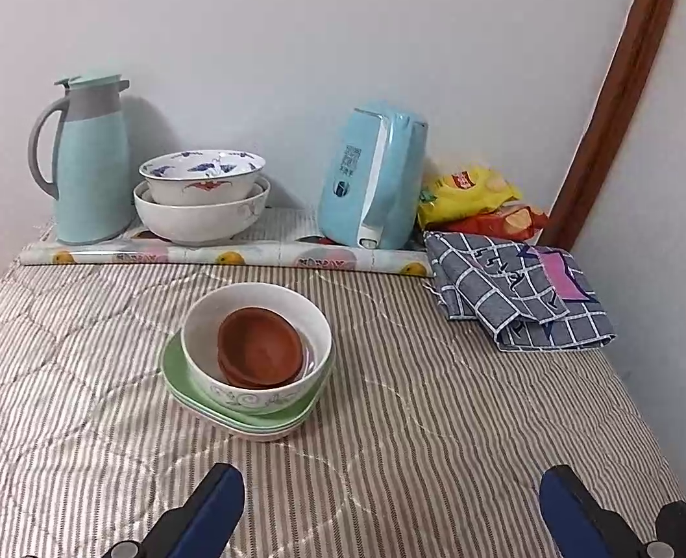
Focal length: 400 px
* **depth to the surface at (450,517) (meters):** 0.27
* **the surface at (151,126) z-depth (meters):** 0.56
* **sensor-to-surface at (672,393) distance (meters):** 0.46
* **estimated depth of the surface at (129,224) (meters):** 0.56
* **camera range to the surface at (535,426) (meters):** 0.37
